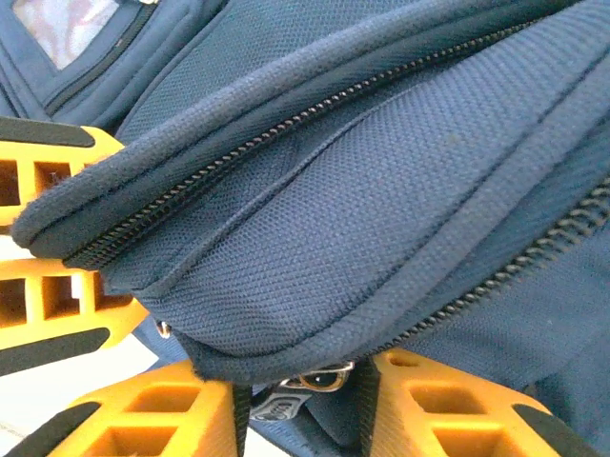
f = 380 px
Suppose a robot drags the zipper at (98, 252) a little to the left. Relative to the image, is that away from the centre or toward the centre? away from the centre
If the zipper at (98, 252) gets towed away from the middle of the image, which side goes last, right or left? right
